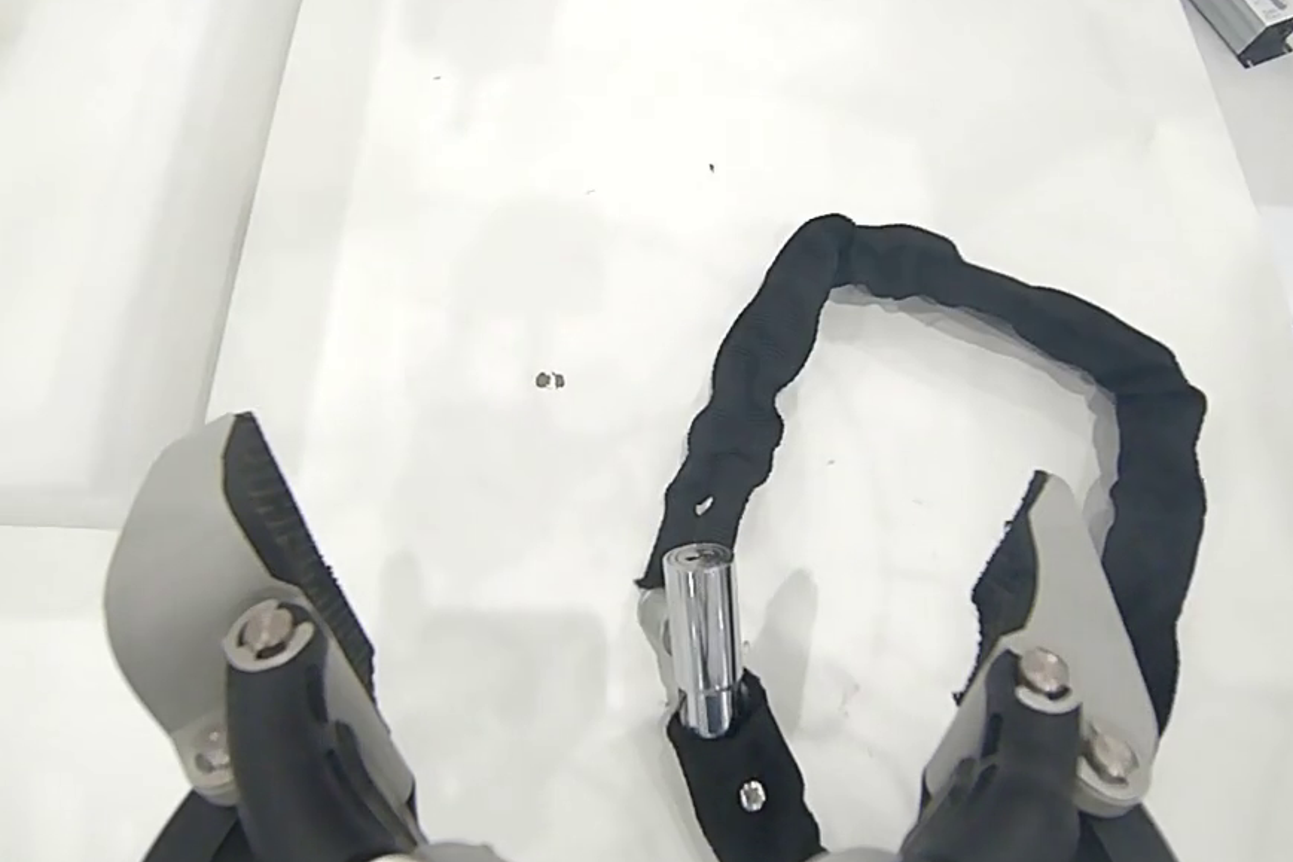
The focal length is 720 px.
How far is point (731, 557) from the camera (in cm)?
18.3
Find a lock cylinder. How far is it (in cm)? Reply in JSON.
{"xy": [704, 639], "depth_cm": 18.2}
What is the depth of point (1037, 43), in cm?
30.4
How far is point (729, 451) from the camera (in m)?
0.216
